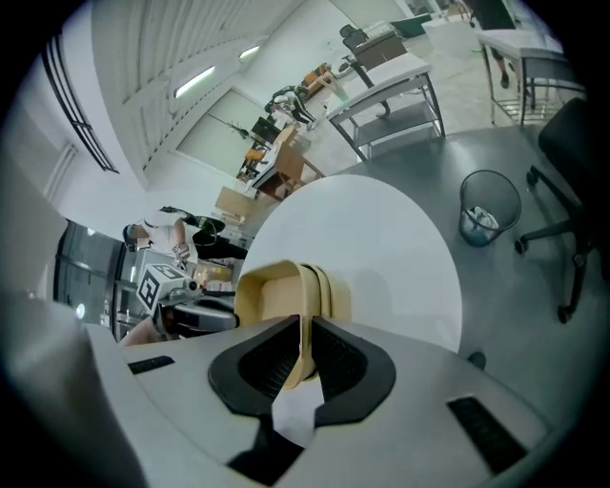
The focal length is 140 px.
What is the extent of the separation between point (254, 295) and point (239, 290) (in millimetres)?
24

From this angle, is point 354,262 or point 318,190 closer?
point 354,262

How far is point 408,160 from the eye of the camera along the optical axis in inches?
30.50

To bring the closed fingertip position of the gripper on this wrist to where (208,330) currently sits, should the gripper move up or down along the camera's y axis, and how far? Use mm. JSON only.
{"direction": "down", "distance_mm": 74}

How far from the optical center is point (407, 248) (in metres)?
0.131

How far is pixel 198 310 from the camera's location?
186 millimetres

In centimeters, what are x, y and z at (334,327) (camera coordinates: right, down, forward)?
(1.9, 5.3, 8.7)

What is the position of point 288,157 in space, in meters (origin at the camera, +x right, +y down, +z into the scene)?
(-0.187, -0.964, 1.395)

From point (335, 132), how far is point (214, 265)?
328.7cm

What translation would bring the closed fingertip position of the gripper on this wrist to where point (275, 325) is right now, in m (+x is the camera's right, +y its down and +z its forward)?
(-0.013, 0.000, -0.017)

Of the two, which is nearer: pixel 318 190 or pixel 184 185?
pixel 318 190

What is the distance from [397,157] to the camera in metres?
0.837

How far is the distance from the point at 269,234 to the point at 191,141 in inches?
177.91

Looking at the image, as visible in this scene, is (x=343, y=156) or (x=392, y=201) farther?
(x=343, y=156)

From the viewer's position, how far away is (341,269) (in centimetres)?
18.8

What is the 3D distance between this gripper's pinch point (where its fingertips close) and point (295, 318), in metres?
0.007

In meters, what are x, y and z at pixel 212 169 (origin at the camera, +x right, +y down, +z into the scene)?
(-2.384, -1.995, 3.028)

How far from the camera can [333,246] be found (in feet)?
0.691

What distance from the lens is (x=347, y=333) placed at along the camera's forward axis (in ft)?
0.257

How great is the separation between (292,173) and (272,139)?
3866mm

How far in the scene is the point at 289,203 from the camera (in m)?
0.358

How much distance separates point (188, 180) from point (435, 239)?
412.8 centimetres

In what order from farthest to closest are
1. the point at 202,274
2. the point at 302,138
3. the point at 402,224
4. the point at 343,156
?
1. the point at 302,138
2. the point at 202,274
3. the point at 343,156
4. the point at 402,224

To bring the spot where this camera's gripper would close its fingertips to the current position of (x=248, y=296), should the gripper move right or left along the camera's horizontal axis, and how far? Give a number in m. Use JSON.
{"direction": "left", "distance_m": 0.077}

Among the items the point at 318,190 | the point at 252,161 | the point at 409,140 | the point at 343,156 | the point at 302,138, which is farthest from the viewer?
the point at 252,161

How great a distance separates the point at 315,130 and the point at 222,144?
8.642ft

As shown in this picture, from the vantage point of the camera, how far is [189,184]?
2.658 metres
